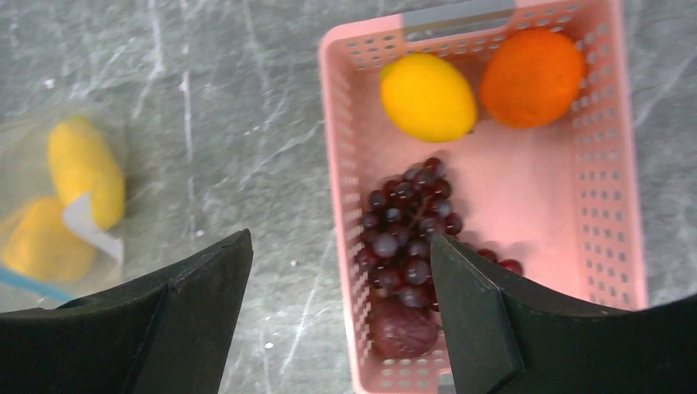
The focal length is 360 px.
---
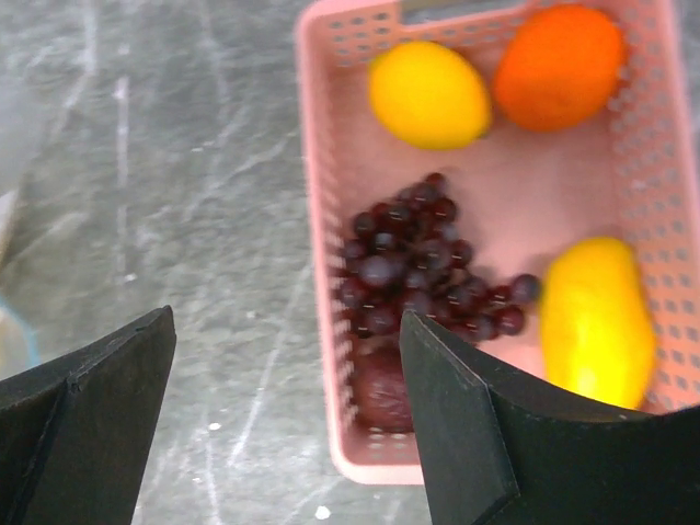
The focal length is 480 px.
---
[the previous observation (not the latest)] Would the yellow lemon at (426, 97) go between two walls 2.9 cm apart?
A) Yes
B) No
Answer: B) No
